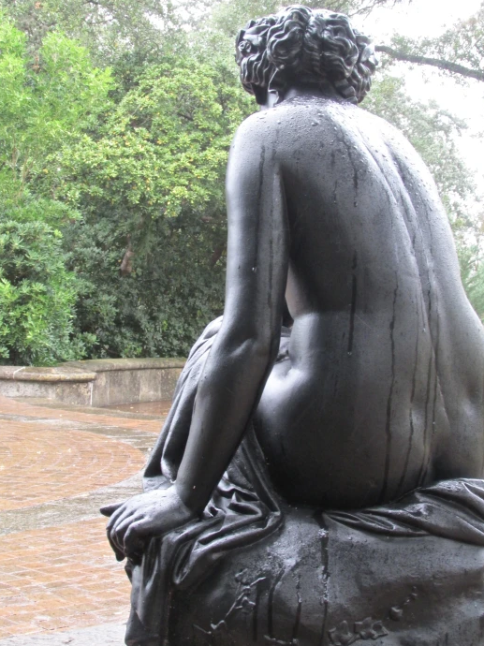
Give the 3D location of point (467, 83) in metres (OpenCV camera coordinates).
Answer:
(4.46, -4.73, 16.54)

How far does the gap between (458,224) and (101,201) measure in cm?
843

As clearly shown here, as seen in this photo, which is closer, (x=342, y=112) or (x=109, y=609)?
(x=342, y=112)

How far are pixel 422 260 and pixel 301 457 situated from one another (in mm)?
538

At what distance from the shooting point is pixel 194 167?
14064mm

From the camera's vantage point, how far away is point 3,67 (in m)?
12.3

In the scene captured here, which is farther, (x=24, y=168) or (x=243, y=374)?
(x=24, y=168)

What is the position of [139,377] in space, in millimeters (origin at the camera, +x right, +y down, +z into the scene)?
(-1748, 929, 14232)

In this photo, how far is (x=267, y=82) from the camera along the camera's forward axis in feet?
6.96

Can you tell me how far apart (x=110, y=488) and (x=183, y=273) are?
11.5m

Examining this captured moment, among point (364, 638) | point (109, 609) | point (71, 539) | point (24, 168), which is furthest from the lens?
point (24, 168)

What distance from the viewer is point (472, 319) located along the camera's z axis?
6.57ft

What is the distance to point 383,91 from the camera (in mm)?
17286

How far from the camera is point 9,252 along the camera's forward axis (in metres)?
12.0

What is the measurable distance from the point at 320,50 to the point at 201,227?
578 inches

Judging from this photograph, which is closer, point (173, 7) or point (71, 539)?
point (71, 539)

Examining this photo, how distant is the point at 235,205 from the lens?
1.89 meters

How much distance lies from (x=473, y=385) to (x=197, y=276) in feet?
50.7

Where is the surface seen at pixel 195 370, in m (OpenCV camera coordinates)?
(-0.11, 0.12, 2.05)

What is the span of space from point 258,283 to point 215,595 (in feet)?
2.22

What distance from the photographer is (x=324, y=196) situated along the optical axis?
1876 millimetres

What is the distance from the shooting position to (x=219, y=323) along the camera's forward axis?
82.6 inches

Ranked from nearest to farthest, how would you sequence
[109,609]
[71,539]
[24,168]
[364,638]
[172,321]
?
[364,638]
[109,609]
[71,539]
[24,168]
[172,321]
